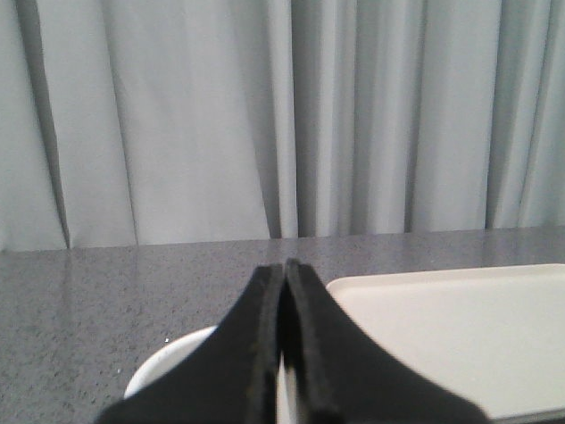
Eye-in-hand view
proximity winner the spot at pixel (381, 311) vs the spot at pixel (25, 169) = spot at pixel (381, 311)
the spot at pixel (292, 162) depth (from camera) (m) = 0.65
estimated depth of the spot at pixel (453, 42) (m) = 0.65
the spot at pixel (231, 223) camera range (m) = 0.64
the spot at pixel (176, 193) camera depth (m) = 0.63
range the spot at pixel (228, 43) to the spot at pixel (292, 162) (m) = 0.19
